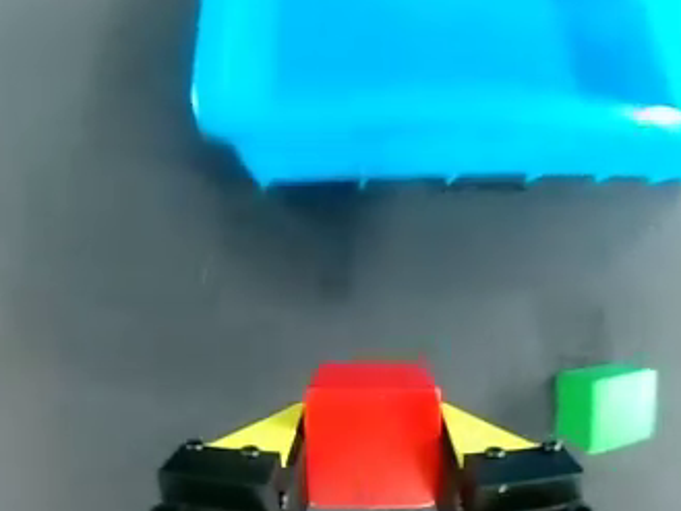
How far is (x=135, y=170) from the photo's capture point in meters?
0.168

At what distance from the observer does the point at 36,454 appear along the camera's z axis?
148 millimetres

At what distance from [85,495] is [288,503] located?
13.5cm

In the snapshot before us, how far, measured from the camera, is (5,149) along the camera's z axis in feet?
0.558

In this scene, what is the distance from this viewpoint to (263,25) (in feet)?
0.480

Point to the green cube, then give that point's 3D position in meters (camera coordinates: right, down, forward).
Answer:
[605, 406], at (0.092, 0.054, 0.127)

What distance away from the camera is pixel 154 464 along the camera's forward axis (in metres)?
0.151

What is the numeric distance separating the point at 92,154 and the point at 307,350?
5.05 inches

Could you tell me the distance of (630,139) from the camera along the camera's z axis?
114 millimetres

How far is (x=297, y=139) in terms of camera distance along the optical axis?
0.111 meters

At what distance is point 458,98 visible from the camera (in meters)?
0.094

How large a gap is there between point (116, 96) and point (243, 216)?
8.9 centimetres

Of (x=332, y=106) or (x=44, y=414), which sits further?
(x=44, y=414)

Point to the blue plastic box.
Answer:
[477, 135]

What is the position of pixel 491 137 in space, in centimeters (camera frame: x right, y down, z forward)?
(4.2, -3.3, 11.4)

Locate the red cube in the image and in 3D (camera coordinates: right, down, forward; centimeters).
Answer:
(369, 435), at (0.6, 4.1, 9.3)

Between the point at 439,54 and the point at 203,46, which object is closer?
the point at 203,46

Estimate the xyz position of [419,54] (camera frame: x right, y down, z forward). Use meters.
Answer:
(0.032, -0.085, 0.169)

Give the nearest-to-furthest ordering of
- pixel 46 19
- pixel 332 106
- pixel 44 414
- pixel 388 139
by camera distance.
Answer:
pixel 332 106 < pixel 388 139 < pixel 44 414 < pixel 46 19

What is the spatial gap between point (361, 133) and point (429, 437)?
0.250ft
